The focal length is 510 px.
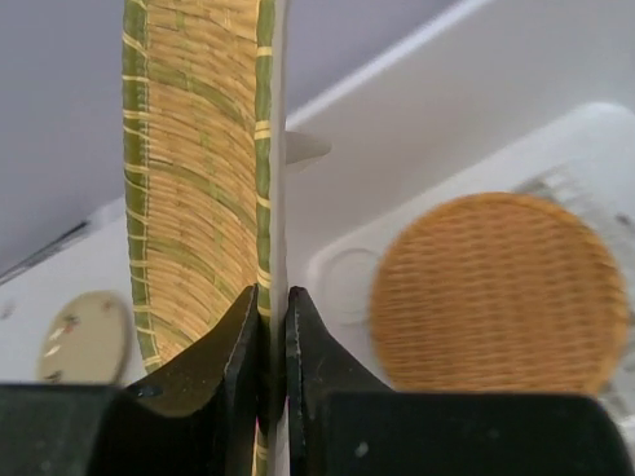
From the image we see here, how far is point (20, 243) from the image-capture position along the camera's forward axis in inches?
29.64

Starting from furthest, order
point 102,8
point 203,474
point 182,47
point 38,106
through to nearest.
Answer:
point 38,106
point 102,8
point 182,47
point 203,474

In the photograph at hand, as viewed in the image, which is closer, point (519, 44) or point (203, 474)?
point (203, 474)

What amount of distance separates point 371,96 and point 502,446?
327 mm

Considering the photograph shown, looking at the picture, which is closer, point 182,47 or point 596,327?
point 182,47

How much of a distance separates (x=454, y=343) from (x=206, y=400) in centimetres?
32.2

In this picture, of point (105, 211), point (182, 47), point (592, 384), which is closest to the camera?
point (182, 47)

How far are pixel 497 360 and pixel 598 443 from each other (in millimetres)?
338

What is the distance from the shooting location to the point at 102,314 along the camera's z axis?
0.617 meters

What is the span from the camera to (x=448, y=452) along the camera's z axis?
0.106 ft

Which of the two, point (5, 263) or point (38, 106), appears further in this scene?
point (5, 263)

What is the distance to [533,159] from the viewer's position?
42.1 cm

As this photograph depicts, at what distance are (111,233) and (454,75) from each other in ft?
1.684

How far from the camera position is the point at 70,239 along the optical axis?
2.435 feet

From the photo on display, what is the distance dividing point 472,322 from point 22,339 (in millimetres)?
622

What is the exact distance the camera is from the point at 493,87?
35.8cm

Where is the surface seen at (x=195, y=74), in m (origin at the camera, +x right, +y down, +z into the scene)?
(-0.047, -0.064, 0.195)

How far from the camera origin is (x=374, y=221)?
0.465 meters

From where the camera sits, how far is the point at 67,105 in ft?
1.831

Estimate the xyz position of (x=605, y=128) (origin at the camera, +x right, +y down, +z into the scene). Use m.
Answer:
(0.224, -0.085, 0.400)

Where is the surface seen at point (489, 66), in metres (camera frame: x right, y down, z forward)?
(0.114, -0.114, 0.341)

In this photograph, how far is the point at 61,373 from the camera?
0.618m
